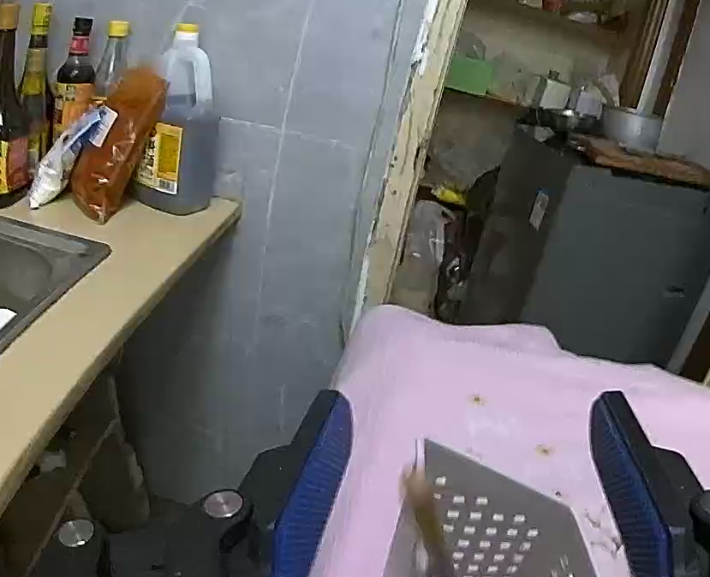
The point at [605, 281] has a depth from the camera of 45.3 inches.
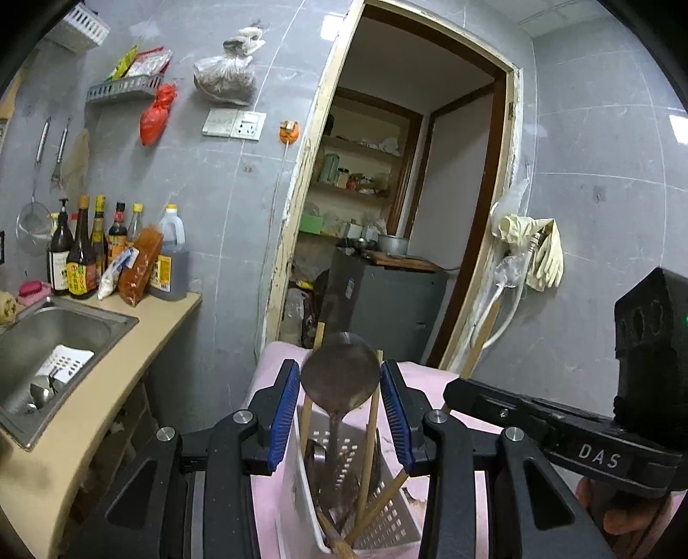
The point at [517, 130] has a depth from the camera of 27.9 inches.
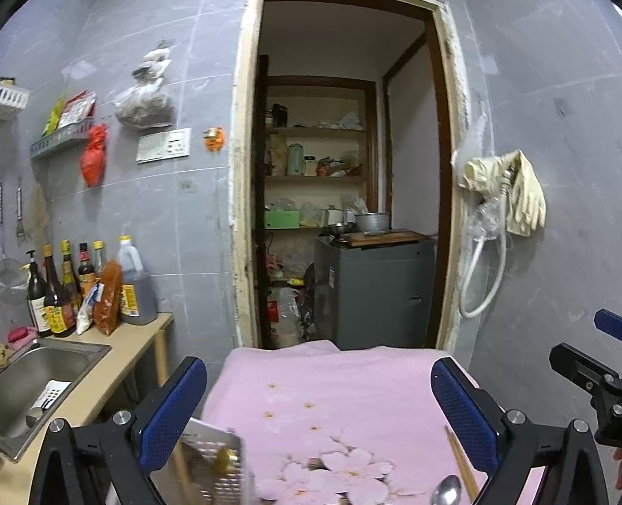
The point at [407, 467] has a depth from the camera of 9.8 inches.
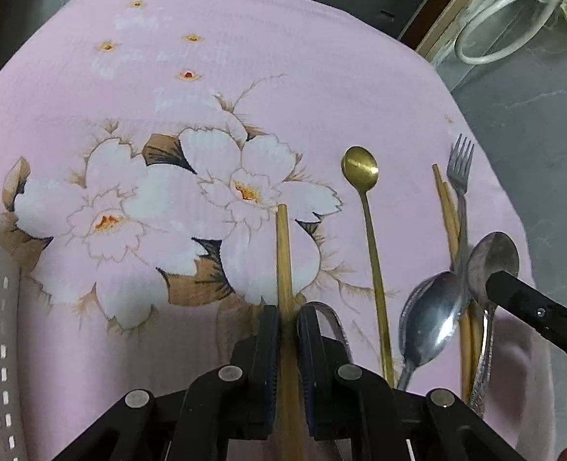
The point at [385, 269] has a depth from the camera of 6.4 inches.
